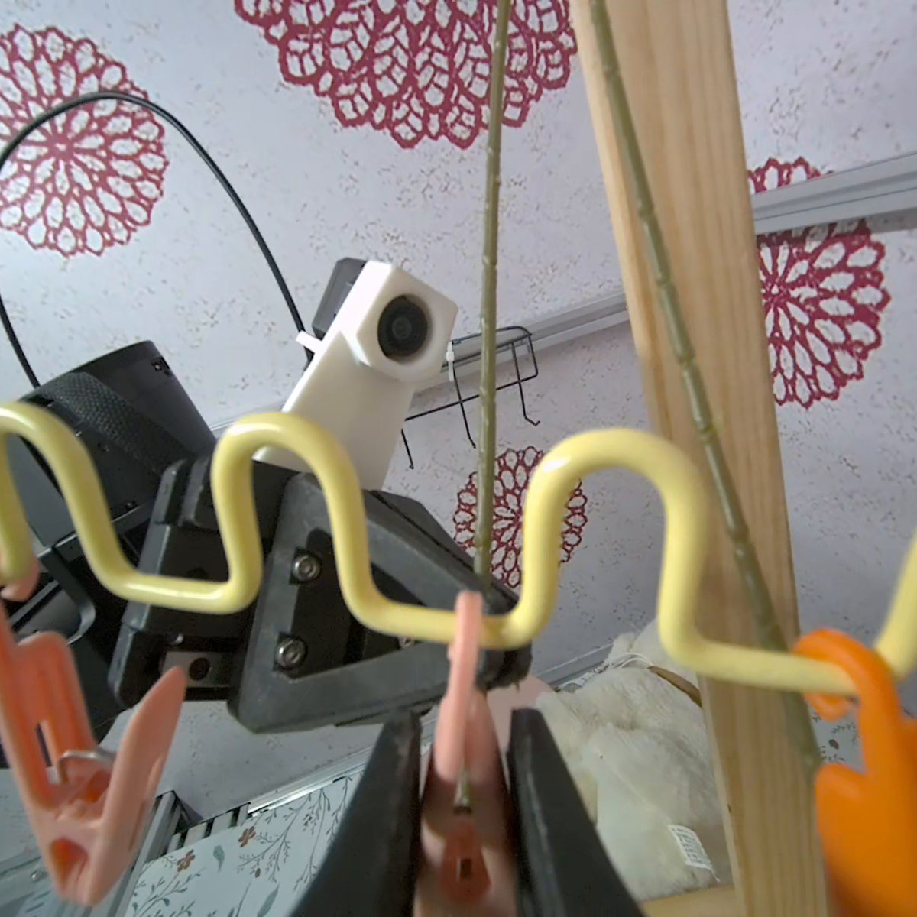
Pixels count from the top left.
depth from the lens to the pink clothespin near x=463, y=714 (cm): 8
